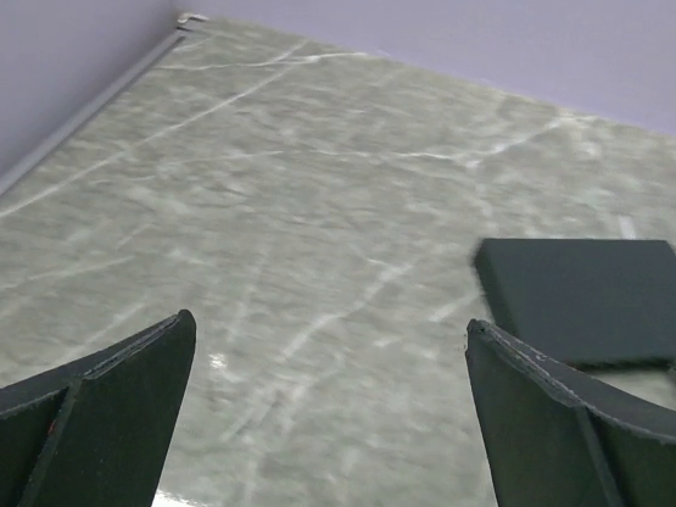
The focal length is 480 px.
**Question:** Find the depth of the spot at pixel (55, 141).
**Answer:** Depth: 40 cm.

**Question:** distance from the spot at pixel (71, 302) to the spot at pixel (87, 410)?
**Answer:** 23 cm

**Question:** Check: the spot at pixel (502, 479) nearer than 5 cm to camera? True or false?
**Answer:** False

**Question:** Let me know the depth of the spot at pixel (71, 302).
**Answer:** 29 cm from the camera.

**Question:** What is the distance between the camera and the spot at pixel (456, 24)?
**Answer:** Looks like 51 cm.

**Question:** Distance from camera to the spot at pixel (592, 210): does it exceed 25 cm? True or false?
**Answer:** True

